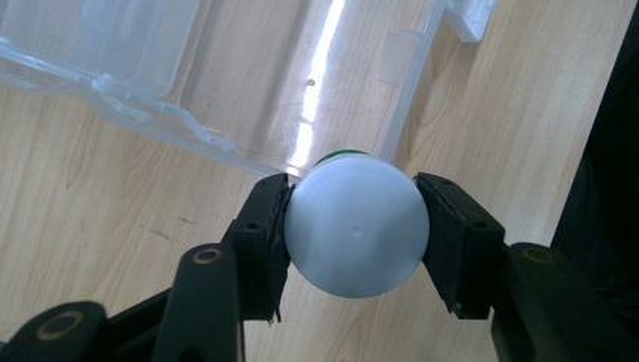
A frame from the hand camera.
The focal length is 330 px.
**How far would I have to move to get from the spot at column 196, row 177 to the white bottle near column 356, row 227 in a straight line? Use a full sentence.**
The segment joining the spot at column 196, row 177 and the white bottle near column 356, row 227 has a length of 23.3 centimeters.

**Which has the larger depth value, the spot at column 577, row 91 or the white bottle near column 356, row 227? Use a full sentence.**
Of the spot at column 577, row 91 and the white bottle near column 356, row 227, the one with the larger depth is the spot at column 577, row 91.

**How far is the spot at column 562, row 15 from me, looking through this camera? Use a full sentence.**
The range from the camera to the spot at column 562, row 15 is 25.6 centimeters.

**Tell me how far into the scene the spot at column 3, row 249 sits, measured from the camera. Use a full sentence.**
The z-distance from the camera to the spot at column 3, row 249 is 30.5 centimeters.

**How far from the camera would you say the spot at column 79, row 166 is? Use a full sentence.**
From where the picture was taken, the spot at column 79, row 166 is about 29.7 centimeters away.

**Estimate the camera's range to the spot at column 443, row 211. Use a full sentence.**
Looking through the camera, the spot at column 443, row 211 is about 8.3 centimeters away.

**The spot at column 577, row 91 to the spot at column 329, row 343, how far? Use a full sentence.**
The distance separating the spot at column 577, row 91 and the spot at column 329, row 343 is roughly 28.8 centimeters.

